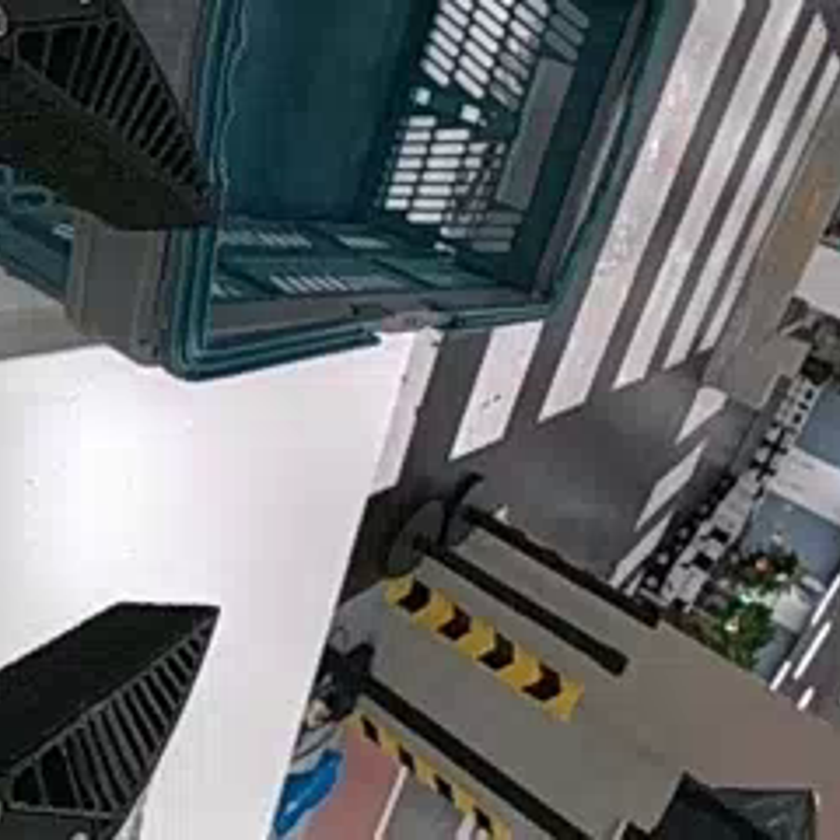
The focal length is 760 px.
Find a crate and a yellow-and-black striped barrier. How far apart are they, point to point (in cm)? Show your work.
Crate: pixel (421, 127), depth ~ 49.7 cm
Yellow-and-black striped barrier: pixel (432, 610), depth ~ 276.6 cm
Difference in the image plane ~ 91.2 cm
Depth difference = 276.6 - 49.7 = 226.9 cm
Total distance = sqrt(difference in the image plane**2 + depth difference**2) = sqrt(91.2**2 + 226.9**2) = 244.5 cm
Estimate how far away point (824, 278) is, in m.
8.003
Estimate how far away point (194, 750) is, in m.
0.669
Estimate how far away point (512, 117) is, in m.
0.467
